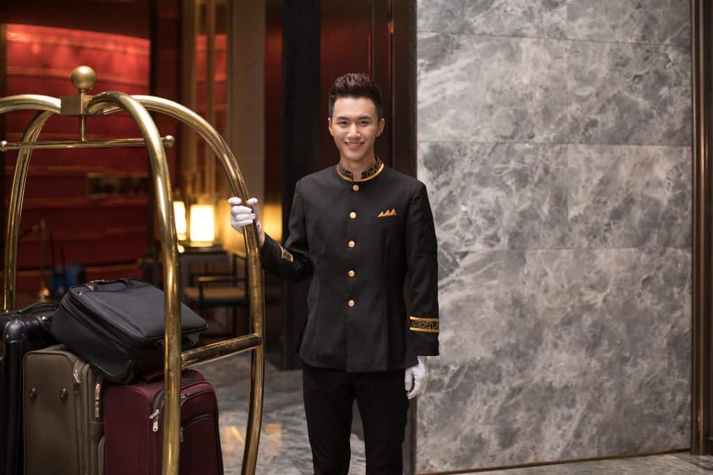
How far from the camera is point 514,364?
13.0 feet

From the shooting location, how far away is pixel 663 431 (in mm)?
4207

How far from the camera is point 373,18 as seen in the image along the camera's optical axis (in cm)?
405

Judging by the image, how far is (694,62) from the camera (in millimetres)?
4141

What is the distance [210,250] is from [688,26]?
457 centimetres

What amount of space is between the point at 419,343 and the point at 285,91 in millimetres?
3946

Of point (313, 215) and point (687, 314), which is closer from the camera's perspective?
point (313, 215)

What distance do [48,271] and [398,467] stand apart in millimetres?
6333

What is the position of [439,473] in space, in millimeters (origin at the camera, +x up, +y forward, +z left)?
(-1043, 3871, -364)

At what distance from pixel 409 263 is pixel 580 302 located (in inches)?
69.4

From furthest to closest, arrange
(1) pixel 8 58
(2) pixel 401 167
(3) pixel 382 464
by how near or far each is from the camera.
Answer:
(1) pixel 8 58
(2) pixel 401 167
(3) pixel 382 464

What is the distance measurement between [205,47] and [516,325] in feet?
18.2

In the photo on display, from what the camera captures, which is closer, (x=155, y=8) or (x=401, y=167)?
(x=401, y=167)

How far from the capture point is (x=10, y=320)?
2395 millimetres

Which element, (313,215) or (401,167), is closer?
(313,215)

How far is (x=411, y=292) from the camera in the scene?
2.54m

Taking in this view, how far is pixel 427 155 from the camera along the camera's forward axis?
3.79 meters

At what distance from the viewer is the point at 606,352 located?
409 cm

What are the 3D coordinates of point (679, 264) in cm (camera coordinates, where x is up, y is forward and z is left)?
(-13, 419, -154)

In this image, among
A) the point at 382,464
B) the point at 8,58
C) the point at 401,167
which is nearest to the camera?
the point at 382,464

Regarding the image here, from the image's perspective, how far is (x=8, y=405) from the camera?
236cm

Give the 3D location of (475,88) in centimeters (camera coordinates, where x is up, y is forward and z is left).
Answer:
(65, 384, -52)

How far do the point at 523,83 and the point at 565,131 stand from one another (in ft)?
0.98
